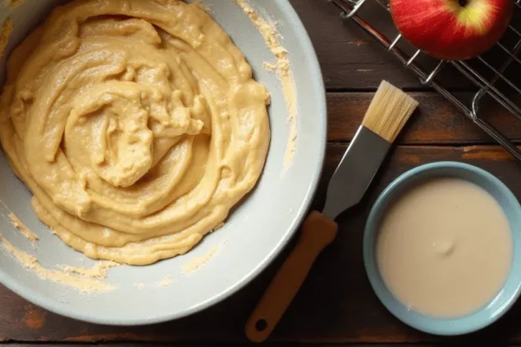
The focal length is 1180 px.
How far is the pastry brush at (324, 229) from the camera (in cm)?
85.4
